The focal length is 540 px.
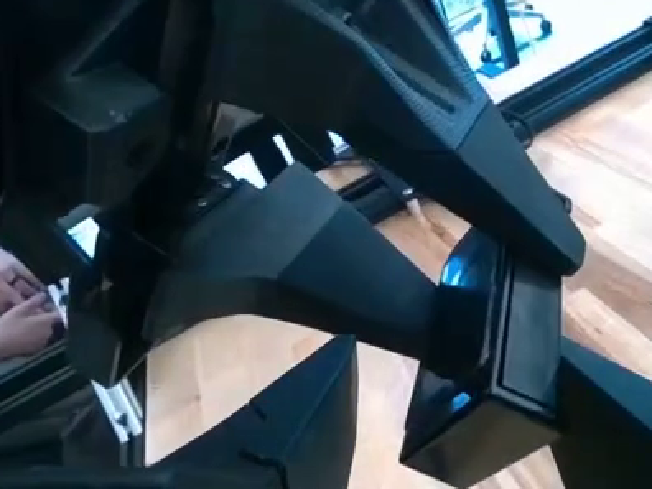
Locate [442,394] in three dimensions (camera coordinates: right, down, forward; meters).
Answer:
(0.022, 0.028, 0.097)

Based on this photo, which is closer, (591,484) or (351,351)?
(591,484)

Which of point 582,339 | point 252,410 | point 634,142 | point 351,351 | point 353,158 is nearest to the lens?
point 252,410

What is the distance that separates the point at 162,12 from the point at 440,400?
0.09 meters

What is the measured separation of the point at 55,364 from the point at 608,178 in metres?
0.57

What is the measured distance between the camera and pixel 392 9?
0.350 feet

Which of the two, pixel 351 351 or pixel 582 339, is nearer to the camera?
pixel 351 351

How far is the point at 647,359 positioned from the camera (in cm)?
30.6

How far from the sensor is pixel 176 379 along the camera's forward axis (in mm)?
507

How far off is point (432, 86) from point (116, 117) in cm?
5.7

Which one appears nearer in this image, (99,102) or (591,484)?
(591,484)

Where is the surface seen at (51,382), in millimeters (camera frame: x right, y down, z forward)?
(-268, 138, 568)

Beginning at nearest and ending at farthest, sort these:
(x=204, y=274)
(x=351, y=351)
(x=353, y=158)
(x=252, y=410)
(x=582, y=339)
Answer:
(x=252, y=410)
(x=351, y=351)
(x=204, y=274)
(x=582, y=339)
(x=353, y=158)

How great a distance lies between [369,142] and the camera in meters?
0.10

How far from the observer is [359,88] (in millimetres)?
91

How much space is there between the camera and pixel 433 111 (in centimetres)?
9.4

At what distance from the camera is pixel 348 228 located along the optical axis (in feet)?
0.48

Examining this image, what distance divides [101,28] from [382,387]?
334mm

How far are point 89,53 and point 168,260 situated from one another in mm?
47

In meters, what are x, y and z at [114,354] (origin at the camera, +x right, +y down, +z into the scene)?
(-0.054, 0.029, 0.147)

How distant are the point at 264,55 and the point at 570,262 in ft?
0.22

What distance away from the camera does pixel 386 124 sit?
94mm

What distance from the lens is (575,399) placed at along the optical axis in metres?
0.08
